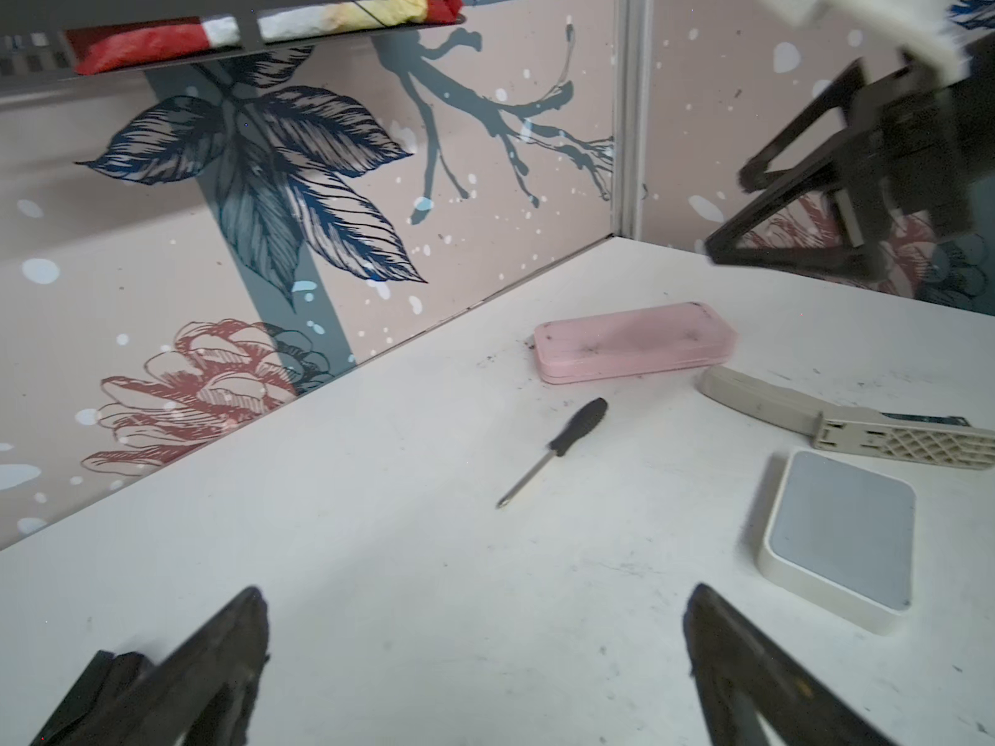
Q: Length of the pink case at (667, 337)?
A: About 20.5 cm.
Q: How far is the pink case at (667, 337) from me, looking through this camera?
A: About 44.0 cm.
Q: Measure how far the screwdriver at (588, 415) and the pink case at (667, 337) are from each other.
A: About 12.9 cm.
